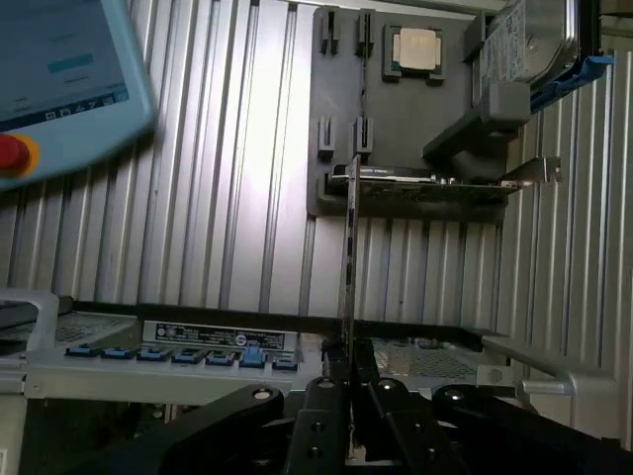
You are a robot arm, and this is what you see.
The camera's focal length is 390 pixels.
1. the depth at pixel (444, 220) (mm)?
Approx. 401 mm
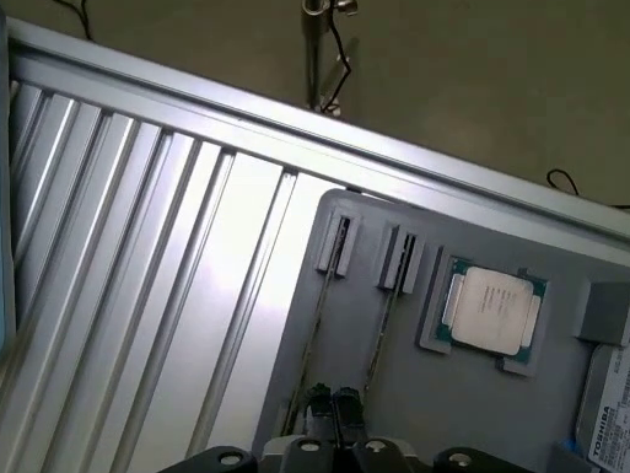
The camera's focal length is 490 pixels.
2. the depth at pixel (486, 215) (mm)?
Approx. 288 mm
